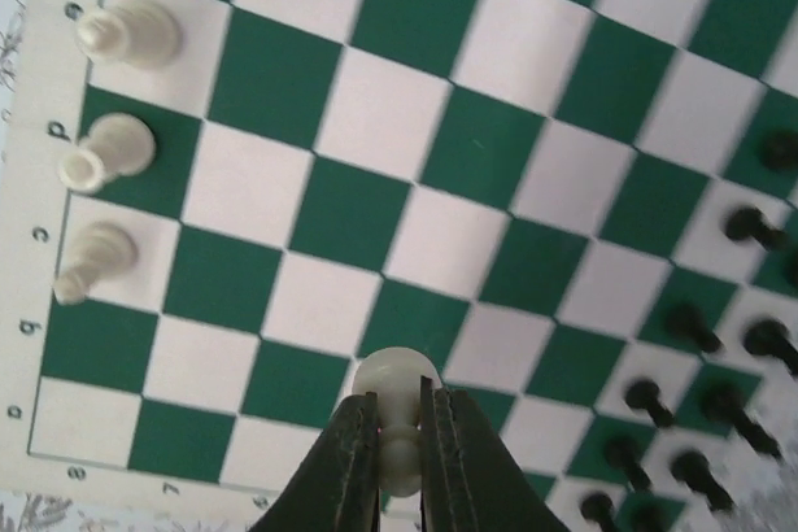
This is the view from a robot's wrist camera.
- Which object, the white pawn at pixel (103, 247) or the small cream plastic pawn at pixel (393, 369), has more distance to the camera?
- the white pawn
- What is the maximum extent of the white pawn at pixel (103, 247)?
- about 1.2 inches
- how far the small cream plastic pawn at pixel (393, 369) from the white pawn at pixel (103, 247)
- about 5.2 inches
